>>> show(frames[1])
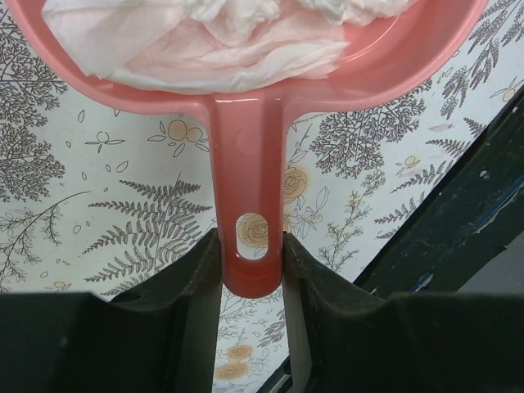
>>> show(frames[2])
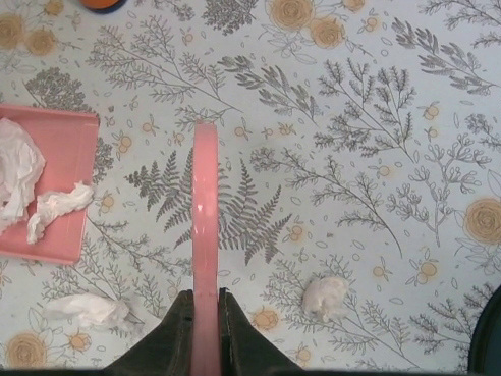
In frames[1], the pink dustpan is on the right.
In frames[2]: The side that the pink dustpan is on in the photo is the left.
